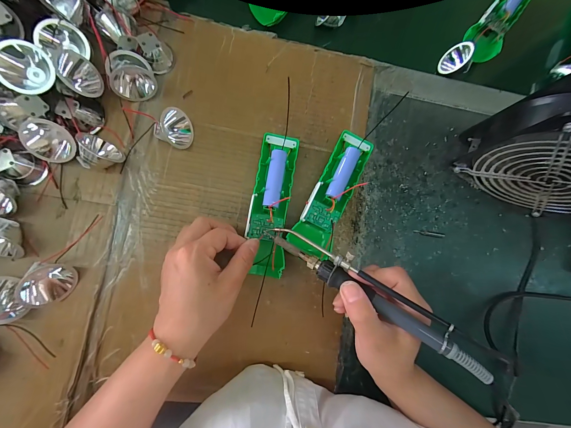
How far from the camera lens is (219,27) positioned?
30.9 centimetres

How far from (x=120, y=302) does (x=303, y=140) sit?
0.27 meters

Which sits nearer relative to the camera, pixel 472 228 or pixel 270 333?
pixel 270 333

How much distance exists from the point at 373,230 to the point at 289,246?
12.6cm

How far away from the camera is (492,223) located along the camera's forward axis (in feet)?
1.10

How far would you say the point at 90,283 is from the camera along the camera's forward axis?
0.26 m

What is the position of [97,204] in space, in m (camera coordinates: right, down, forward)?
(-0.197, -0.010, 0.272)

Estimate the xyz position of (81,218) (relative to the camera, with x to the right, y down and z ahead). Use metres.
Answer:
(-0.211, 0.005, 0.268)

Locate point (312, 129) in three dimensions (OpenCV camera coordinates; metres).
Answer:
(0.033, -0.103, 0.316)

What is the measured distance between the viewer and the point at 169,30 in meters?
0.30

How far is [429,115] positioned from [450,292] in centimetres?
22.7

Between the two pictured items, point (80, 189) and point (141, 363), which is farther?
point (80, 189)

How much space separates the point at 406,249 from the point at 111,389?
1.059 ft

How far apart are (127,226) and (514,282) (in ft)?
1.54

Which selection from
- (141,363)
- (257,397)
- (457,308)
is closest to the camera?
(141,363)

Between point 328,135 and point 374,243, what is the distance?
0.14m

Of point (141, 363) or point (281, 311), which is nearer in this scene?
point (141, 363)

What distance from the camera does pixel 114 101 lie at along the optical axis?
0.906 ft

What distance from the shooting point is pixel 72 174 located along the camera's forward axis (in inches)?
10.68

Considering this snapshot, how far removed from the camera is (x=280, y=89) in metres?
0.31

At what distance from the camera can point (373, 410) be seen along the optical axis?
0.765ft

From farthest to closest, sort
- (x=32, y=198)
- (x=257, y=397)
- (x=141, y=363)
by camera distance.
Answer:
(x=32, y=198), (x=257, y=397), (x=141, y=363)

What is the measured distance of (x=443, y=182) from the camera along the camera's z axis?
333 millimetres
